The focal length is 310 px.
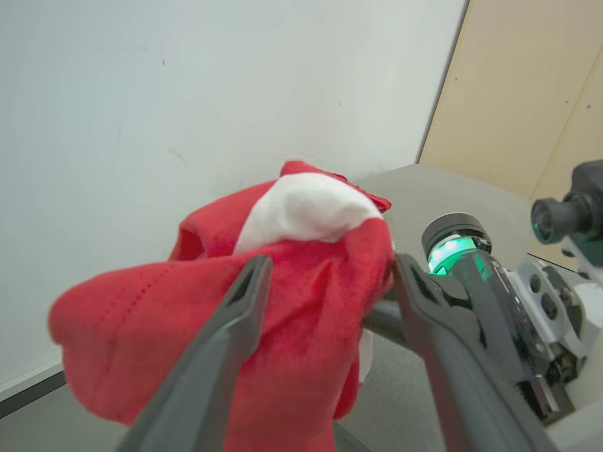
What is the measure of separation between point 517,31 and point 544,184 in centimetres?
68.8

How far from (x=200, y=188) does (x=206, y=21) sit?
31.8 centimetres

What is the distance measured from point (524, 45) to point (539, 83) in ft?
0.572

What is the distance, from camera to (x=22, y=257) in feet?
1.598

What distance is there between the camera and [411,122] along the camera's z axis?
1.455 metres

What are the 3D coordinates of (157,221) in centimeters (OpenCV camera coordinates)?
(-29.2, -0.9, 64.5)

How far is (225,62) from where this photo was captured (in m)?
0.630

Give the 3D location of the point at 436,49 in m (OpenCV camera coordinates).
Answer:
(0.616, -0.805, 1.370)

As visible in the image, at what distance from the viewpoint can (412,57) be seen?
1.218m

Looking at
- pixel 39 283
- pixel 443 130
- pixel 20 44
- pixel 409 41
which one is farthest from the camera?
pixel 443 130

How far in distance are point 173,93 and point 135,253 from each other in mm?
317

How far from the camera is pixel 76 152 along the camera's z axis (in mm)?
495

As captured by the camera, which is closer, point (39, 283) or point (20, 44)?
point (20, 44)

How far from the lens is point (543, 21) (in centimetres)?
117.8

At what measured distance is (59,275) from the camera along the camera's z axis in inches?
21.11

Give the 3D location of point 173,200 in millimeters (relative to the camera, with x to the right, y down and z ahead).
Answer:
(-263, -52, 654)

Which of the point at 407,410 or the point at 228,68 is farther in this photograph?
the point at 228,68

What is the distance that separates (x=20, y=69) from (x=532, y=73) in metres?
1.671

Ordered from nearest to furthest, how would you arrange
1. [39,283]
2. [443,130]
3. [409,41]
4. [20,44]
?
[20,44], [39,283], [409,41], [443,130]

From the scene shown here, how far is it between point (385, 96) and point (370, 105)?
0.370 feet

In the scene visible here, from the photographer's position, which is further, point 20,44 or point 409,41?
point 409,41

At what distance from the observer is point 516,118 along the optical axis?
4.413 feet

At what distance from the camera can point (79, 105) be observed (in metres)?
0.477
